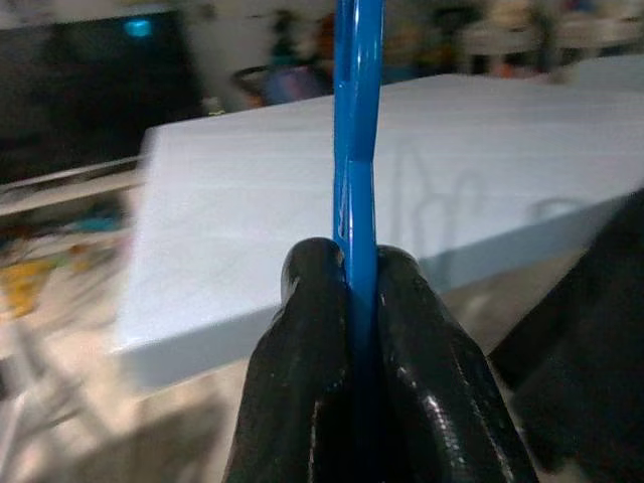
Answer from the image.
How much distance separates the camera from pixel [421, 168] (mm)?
about 454 millimetres
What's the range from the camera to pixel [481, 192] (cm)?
about 38.6 centimetres
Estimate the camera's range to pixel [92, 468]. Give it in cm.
about 94.1 centimetres
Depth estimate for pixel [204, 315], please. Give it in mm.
about 272 millimetres
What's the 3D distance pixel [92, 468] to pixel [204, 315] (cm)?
about 93.9 centimetres
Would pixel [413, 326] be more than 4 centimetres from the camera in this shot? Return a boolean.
true
